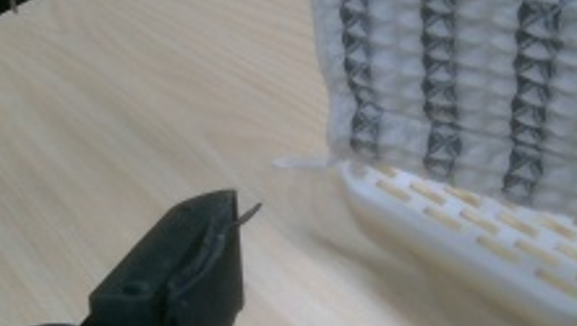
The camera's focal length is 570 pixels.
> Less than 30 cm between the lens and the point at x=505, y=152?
Yes
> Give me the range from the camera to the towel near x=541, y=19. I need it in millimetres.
161 mm or so.
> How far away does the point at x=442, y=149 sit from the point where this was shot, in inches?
Close to 8.7 in.
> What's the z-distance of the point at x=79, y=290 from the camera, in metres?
About 0.308 m from the camera.
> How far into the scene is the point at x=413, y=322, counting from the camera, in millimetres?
About 252 mm from the camera.
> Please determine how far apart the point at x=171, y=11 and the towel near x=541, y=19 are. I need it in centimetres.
37.4 cm or so.
